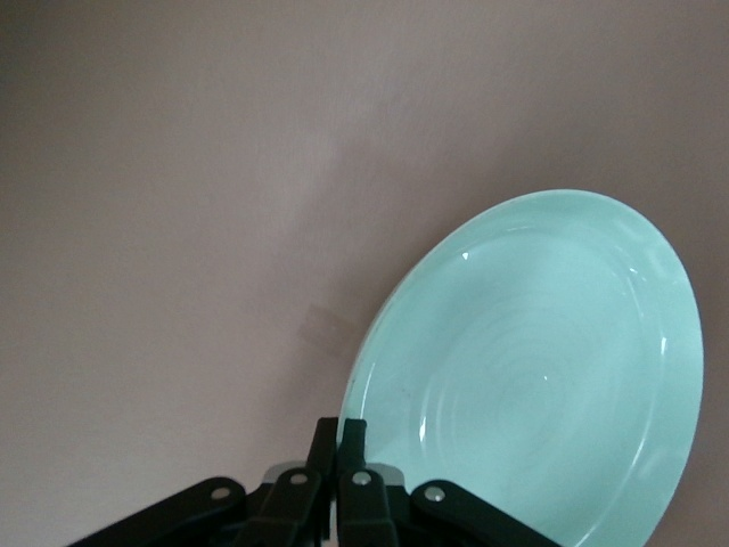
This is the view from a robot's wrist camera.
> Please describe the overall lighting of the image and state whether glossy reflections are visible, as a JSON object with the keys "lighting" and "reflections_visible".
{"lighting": "dim and uneven, with darker corners", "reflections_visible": true}
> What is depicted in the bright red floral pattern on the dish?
The dish has no red floral pattern; it is a plain pale blue-green.
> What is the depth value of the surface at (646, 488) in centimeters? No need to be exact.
20
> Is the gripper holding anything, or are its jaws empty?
The gripper's jaws are closed on the rim of a plate.
